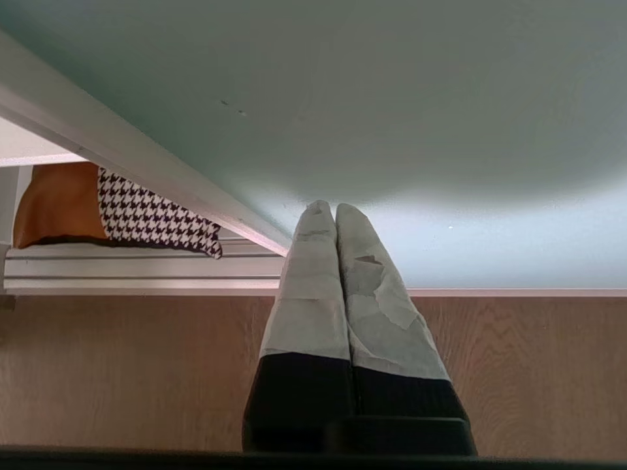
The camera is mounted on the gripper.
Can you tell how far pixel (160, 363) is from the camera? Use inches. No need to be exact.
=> The camera is 34 inches from pixel (160, 363).
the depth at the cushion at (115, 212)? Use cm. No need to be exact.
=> I'd estimate 72 centimetres.
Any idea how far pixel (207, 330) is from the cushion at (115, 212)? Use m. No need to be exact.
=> Close to 0.31 metres.
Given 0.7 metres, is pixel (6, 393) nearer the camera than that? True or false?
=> False
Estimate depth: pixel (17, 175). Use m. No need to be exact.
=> 0.88 metres or so.
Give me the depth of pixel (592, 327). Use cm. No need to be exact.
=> Pixel (592, 327) sits about 79 centimetres away.
